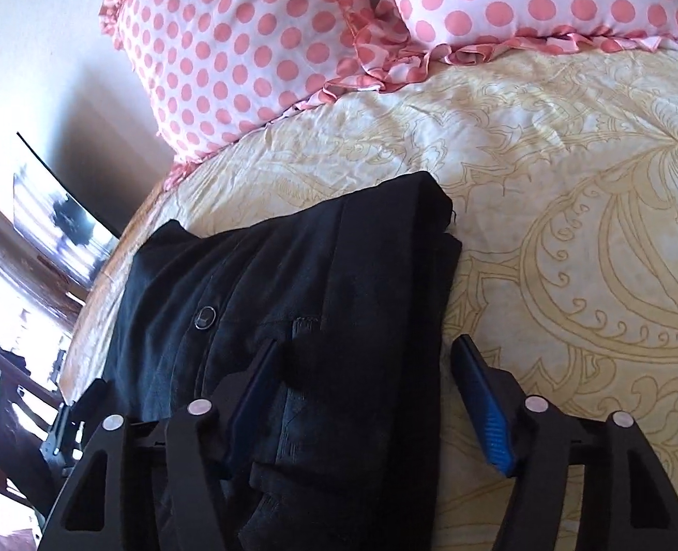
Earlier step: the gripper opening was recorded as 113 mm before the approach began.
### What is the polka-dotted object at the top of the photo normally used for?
Resting one's head

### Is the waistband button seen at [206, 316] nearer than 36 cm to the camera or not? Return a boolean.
True

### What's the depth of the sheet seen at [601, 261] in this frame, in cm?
9.9

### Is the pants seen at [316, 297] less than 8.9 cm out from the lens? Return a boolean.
False

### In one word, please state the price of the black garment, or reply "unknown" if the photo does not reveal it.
Unknown

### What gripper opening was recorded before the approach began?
The recorded gripper opening was 113 mm.

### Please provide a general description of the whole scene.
A folded black garment with a round button lies on a cream patterned bed covering, with the dark jaws of a gripper positioned in the foreground. Pink and white polka-dotted pillows with ruffled edges rest at the top of the view. A pale wall and a dark-edged panel with a bright, reflective face are visible on the left.

